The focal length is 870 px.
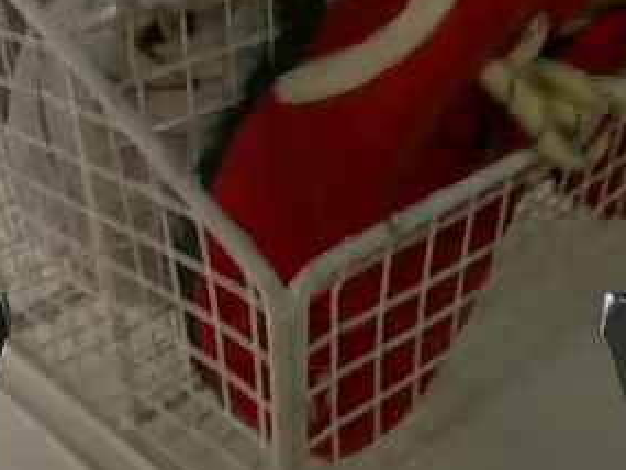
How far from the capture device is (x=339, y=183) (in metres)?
0.172

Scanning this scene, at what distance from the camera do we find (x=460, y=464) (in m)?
0.238

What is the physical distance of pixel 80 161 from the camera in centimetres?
19.2

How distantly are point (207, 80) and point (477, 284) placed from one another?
0.078 m

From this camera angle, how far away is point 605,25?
19.3 cm

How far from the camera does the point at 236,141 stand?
180 millimetres

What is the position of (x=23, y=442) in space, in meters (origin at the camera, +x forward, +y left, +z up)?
(0.248, 0.085, -0.061)

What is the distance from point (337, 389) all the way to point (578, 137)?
2.90 inches

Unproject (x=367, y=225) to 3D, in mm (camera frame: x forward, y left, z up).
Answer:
(172, -11, 2)

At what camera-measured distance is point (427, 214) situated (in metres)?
0.169

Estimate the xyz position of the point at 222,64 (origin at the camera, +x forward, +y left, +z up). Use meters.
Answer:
(0.204, 0.021, 0.040)

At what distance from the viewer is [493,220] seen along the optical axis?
7.57 inches

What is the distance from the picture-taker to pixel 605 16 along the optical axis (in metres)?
0.195

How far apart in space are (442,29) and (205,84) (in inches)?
2.36

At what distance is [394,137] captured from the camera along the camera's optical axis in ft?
0.561
